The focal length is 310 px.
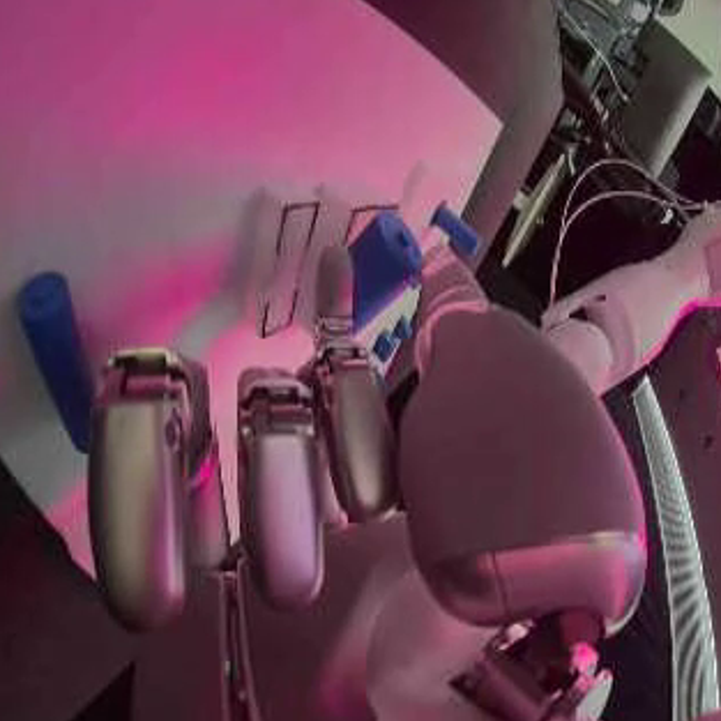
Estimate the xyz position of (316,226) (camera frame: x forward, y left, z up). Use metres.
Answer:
(0.126, 0.019, 0.045)

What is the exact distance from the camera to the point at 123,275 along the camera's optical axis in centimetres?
8.3

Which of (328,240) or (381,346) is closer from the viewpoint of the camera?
(328,240)

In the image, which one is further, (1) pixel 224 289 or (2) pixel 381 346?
(2) pixel 381 346

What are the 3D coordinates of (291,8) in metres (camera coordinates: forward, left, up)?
(0.073, 0.025, 0.090)

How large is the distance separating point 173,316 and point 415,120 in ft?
0.497

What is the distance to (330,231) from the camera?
0.437 feet

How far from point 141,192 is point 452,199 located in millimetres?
263

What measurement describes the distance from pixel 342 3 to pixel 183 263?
96mm

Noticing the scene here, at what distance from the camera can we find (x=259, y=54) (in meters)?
0.077

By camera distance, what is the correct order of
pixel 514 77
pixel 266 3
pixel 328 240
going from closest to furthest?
1. pixel 266 3
2. pixel 328 240
3. pixel 514 77

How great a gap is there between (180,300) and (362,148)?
102mm

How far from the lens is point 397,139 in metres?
0.156

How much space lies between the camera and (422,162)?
7.49 inches

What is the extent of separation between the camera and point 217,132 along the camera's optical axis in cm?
8.3

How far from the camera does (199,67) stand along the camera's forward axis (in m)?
0.066

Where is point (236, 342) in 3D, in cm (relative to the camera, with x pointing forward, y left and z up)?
(14.9, 6.2, 0.7)

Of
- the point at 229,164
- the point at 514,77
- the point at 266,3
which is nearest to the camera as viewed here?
the point at 266,3

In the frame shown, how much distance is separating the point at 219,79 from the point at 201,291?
0.210 feet

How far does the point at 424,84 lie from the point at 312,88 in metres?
0.082

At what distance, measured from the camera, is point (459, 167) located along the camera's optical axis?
0.243 meters

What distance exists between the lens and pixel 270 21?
0.072 metres

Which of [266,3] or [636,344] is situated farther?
[636,344]
